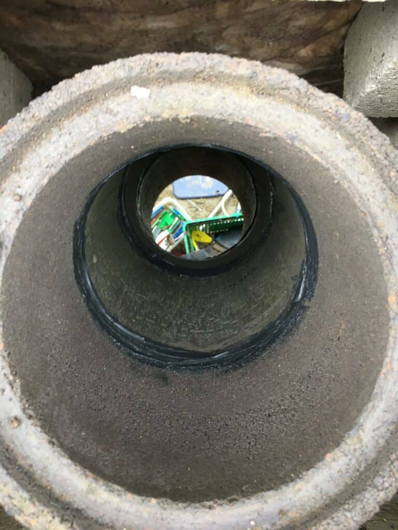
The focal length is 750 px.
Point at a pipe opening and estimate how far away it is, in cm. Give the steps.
Location: (193, 288)
Edges: (74, 256), (316, 268)
Apparent size = √((316 - 74)² + (268 - 256)²) = 242 px
True size ≈ 32.2 cm
Depth = focal length × true size / apparent size = 750 × 32.2 / 242 = 99.8 cm
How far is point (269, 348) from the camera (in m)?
0.899
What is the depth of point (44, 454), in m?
0.703
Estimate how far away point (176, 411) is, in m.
0.842
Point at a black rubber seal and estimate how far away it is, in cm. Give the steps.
Location: (188, 355)
Edges: (88, 305), (313, 294)
Apparent size = √((313 - 88)² + (305 - 294)²) = 225 px
True size ≈ 27.3 cm
Depth = focal length × true size / apparent size = 750 × 27.3 / 225 = 91.0 cm
